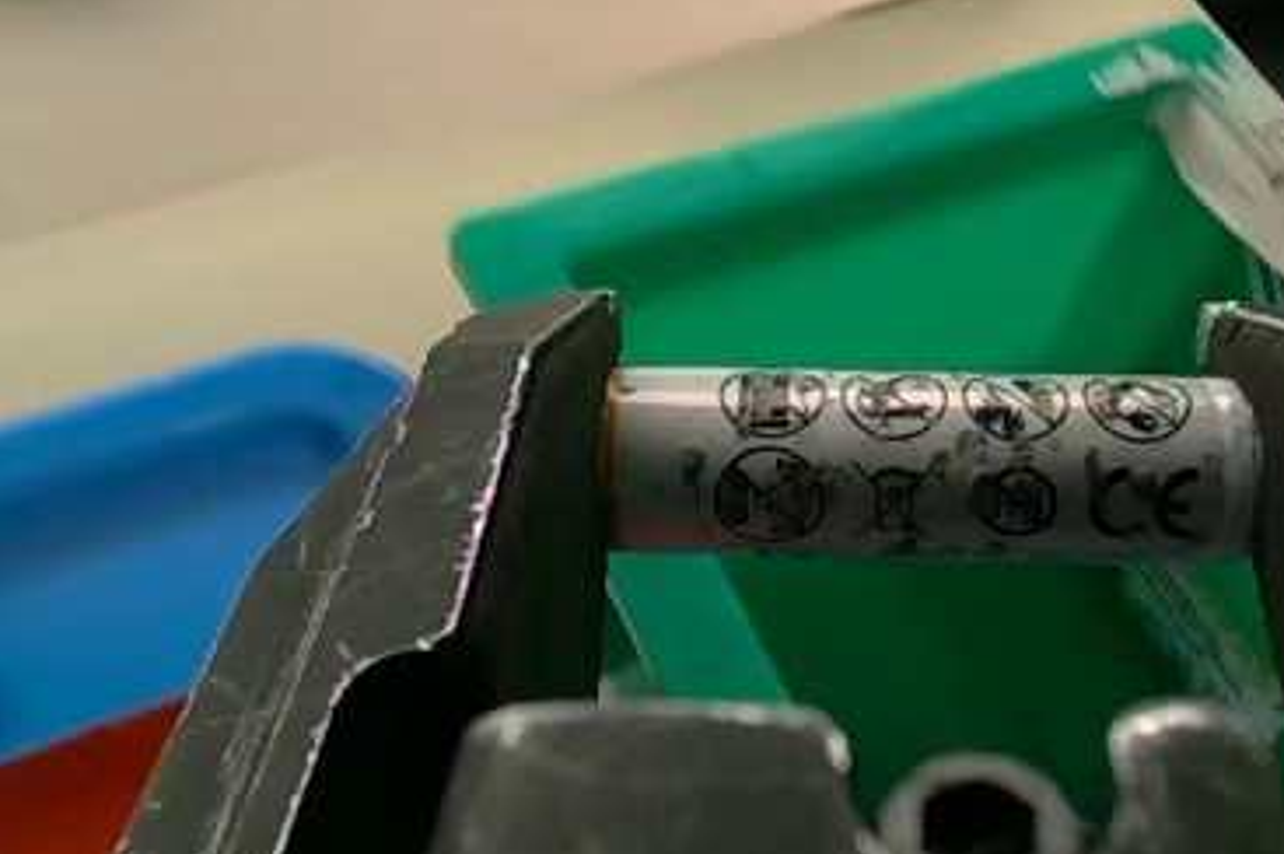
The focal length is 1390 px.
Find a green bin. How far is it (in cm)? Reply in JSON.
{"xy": [869, 232], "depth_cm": 19.3}
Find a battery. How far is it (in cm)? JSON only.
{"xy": [928, 460], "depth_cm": 9.9}
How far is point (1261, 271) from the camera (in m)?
0.201
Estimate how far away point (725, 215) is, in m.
0.179
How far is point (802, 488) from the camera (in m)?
0.098
